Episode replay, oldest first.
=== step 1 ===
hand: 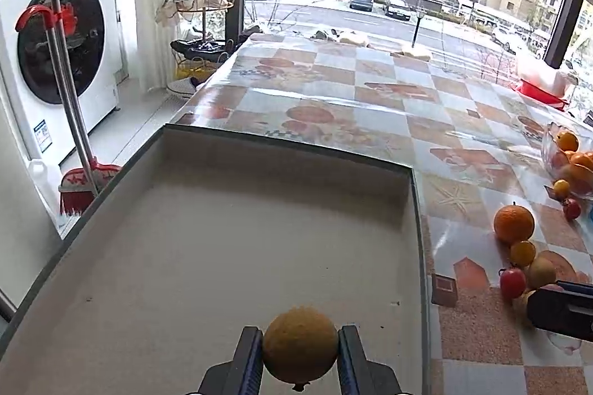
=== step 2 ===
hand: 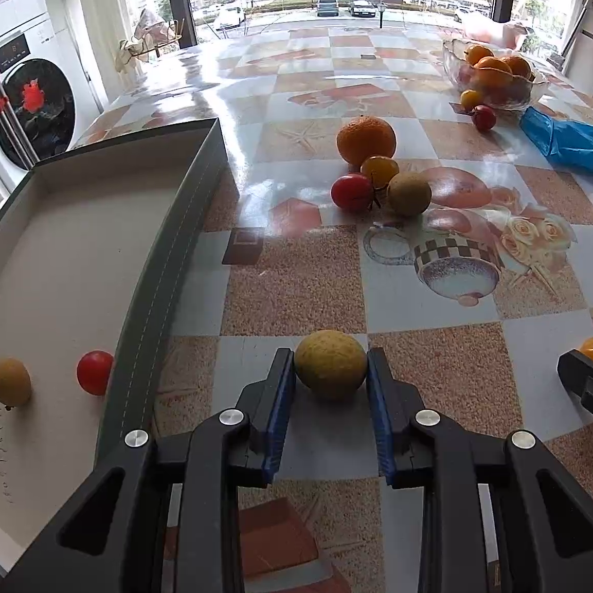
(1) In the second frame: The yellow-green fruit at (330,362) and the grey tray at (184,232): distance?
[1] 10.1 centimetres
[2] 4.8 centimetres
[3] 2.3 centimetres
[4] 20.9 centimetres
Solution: 1
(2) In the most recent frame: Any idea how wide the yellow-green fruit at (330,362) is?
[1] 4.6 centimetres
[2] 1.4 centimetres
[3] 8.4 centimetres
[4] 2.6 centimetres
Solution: 4
